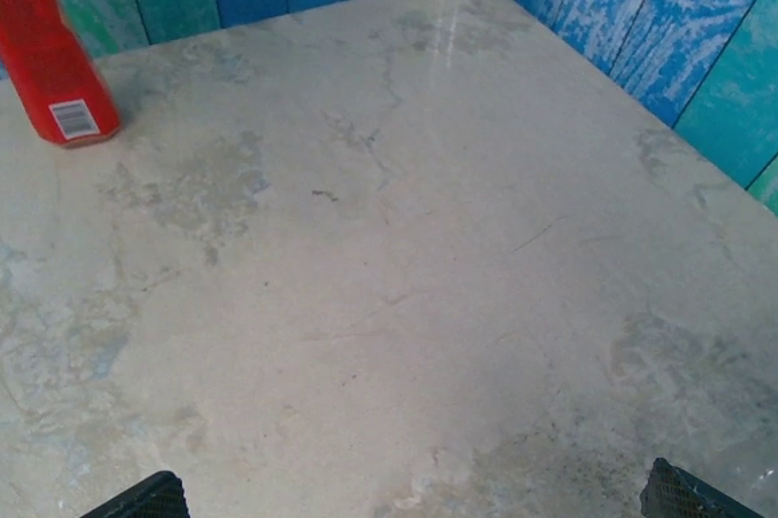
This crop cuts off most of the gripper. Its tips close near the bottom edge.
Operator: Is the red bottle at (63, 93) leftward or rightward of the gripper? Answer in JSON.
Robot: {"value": "left"}
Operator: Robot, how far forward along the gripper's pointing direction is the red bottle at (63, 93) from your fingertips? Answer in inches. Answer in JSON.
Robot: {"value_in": 13.7}
